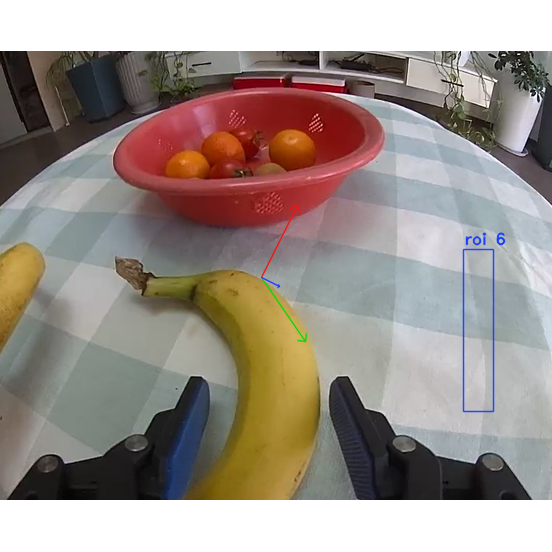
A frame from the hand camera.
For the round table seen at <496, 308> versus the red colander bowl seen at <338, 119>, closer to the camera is the round table.
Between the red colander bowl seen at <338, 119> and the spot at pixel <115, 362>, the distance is 0.242 meters.
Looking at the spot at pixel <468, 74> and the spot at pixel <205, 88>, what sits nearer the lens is the spot at pixel <468, 74>.
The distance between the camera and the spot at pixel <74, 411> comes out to 0.125 meters.
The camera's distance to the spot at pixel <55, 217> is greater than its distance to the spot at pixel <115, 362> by 0.099 meters.
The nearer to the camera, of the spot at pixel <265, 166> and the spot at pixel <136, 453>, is the spot at pixel <136, 453>.
